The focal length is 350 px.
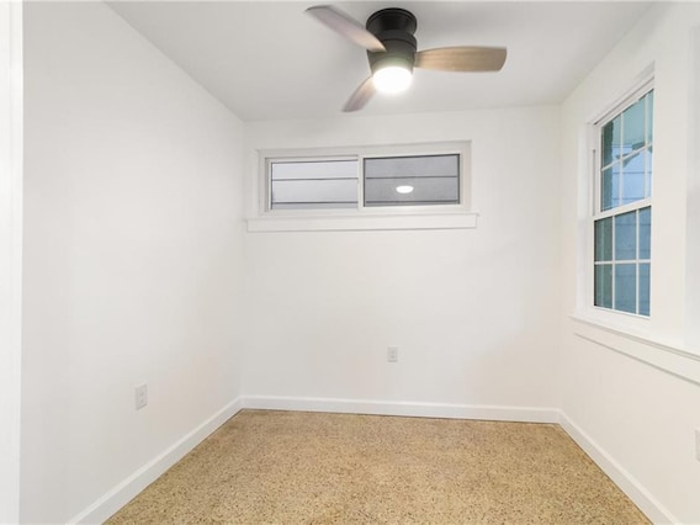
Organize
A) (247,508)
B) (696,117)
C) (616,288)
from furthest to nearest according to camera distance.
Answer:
(616,288) → (247,508) → (696,117)

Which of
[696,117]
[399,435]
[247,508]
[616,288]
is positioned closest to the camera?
[696,117]

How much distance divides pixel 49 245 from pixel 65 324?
327 millimetres

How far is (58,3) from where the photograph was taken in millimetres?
1455

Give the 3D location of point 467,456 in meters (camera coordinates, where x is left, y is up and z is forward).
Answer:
(-0.73, -1.19, 2.15)

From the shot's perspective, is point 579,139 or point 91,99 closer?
point 91,99

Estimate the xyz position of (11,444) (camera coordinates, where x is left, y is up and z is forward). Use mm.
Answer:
(834, -450, 918)

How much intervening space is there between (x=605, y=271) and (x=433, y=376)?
55.6 inches

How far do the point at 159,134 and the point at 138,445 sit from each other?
5.46 ft

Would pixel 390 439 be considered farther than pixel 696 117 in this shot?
Yes

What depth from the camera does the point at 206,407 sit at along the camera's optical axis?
250 cm

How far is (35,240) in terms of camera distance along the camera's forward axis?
54.4 inches

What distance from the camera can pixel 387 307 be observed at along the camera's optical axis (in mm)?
2848

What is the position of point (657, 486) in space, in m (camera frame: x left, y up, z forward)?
(-1.39, -1.01, 1.54)

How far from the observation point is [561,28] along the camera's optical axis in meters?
1.75

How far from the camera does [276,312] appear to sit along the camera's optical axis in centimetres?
301

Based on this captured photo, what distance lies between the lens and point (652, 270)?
5.28 ft

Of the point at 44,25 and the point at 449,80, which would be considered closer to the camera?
the point at 44,25

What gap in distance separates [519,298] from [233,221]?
7.59ft

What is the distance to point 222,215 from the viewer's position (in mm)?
2716

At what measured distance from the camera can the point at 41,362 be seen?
141 centimetres

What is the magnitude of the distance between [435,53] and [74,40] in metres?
1.56

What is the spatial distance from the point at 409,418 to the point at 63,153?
264cm
